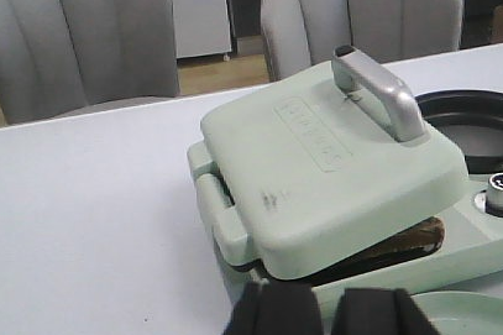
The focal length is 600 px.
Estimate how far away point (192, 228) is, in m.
0.60
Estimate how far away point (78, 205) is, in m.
0.65
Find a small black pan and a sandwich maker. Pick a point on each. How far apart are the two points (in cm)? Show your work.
Small black pan: at (494, 126), depth ≈ 65.0 cm
Sandwich maker: at (335, 188), depth ≈ 43.3 cm
Offset in the image plane ≈ 18.4 cm
Depth offset = 65.0 − 43.3 = 21.7 cm
Total distance = √(offset in the image plane² + depth offset²) = √(18.4² + 21.7²) = 28.5 cm
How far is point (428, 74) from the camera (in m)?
0.95
